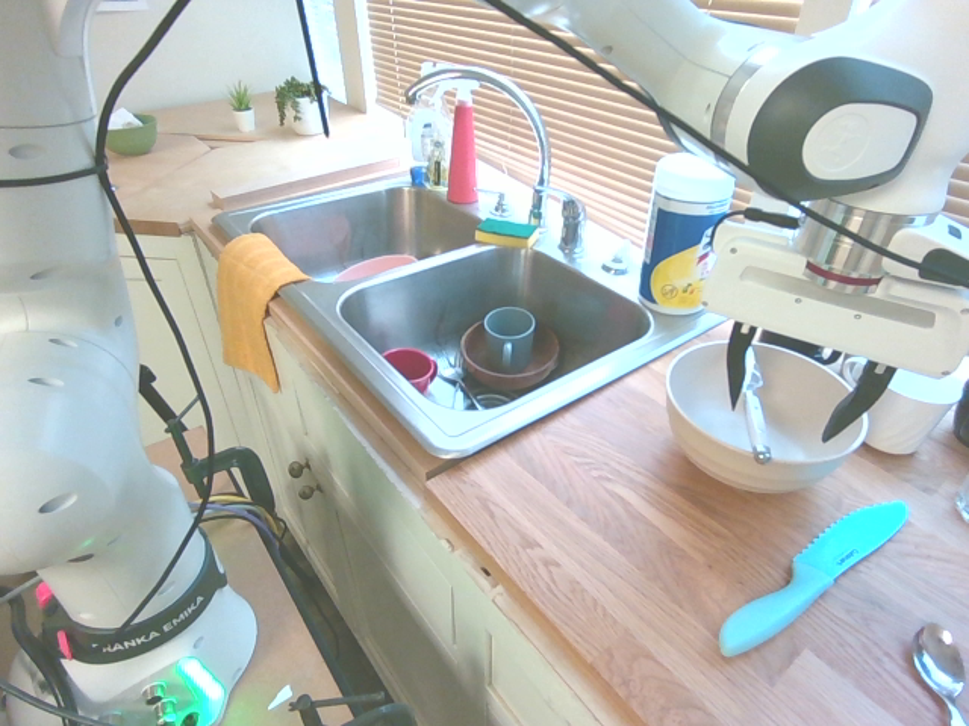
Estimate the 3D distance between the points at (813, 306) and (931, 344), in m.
0.084
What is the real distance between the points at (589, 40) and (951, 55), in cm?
21.4
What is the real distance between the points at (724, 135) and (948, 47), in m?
0.126
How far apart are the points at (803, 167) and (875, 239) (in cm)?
10.3
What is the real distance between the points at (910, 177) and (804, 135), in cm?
10.1
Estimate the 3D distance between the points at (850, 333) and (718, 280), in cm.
10.9
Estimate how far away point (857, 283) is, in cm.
44.3
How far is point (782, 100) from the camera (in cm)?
34.5
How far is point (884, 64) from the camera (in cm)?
34.1
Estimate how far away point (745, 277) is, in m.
0.499
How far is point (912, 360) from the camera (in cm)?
45.7
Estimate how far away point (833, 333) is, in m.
0.480
